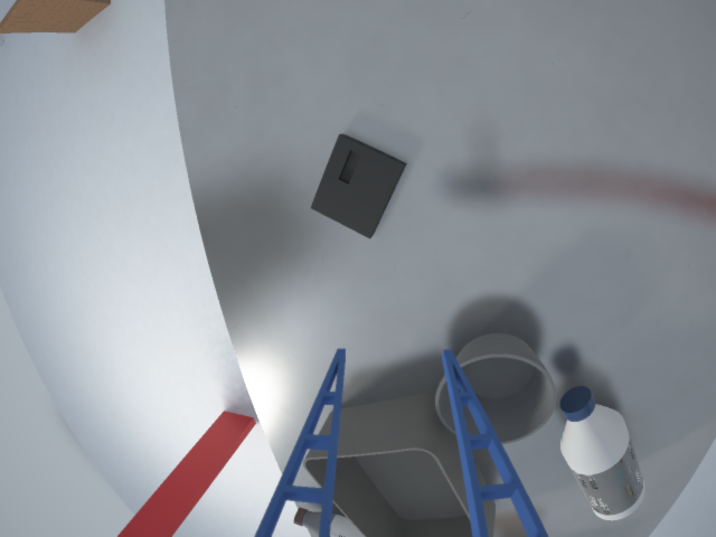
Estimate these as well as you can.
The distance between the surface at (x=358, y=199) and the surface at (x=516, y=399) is 229 mm.
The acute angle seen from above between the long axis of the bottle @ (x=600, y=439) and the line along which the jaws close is 51 deg.
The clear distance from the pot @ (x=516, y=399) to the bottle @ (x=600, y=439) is 13 mm.
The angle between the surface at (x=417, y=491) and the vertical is 90 deg.
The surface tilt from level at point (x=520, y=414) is 75 deg.
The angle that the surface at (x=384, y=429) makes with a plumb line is 0 deg.
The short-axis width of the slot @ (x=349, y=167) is 9 mm.
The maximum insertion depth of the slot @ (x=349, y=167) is 5 mm.
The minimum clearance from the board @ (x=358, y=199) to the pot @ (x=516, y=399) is 118 mm.
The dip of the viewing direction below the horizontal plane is 61 deg.
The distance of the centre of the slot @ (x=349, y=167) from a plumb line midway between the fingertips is 84 mm.
